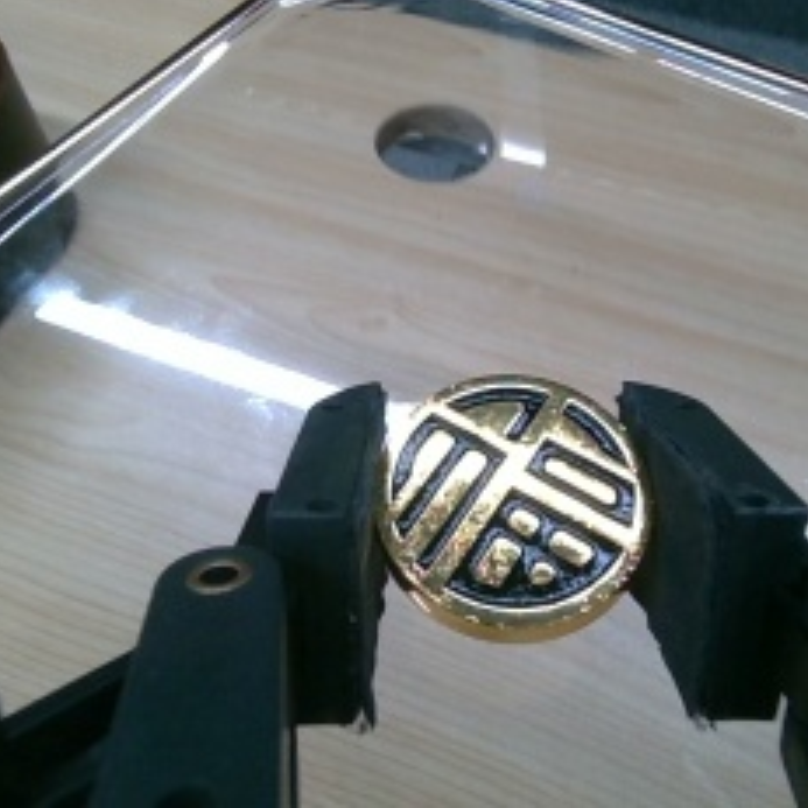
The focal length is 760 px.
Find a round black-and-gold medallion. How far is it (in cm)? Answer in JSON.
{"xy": [512, 529], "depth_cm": 8.6}
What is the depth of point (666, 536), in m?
0.084
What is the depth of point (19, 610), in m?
0.211
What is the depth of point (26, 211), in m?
0.261
